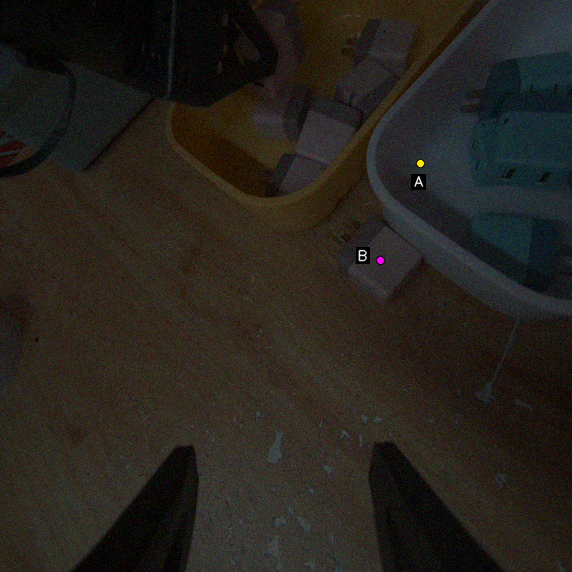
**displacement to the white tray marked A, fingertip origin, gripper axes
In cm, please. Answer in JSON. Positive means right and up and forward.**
{"right_cm": 10.8, "up_cm": 5.0, "forward_cm": 20.8}

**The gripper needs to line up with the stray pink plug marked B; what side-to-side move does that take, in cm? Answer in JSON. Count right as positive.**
{"right_cm": 6.6}

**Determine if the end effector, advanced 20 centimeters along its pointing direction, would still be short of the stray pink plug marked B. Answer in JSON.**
{"value": false}

